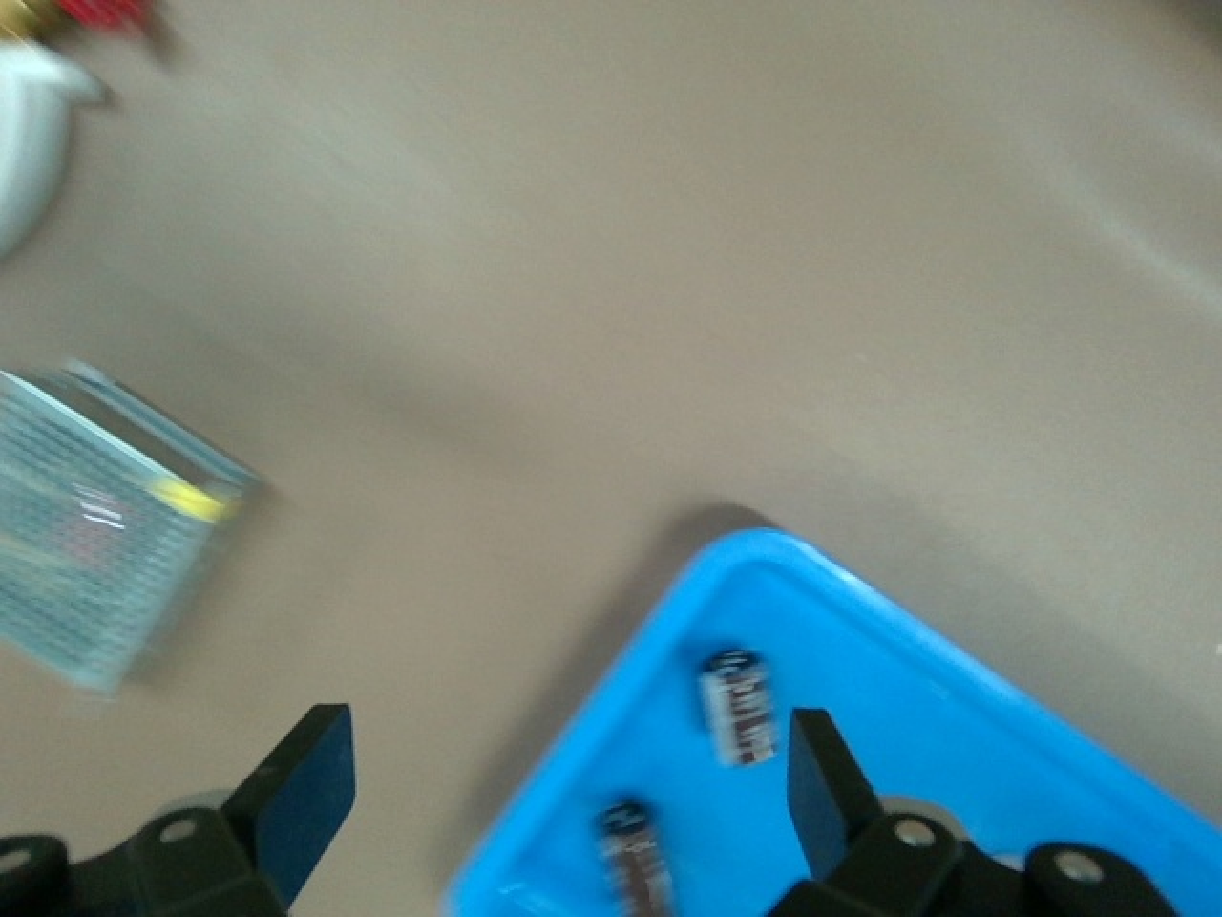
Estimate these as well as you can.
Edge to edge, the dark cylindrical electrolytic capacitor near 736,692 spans 30 millimetres.
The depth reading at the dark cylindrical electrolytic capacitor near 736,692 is 340 millimetres.
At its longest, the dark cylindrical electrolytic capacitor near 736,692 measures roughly 52 millimetres.
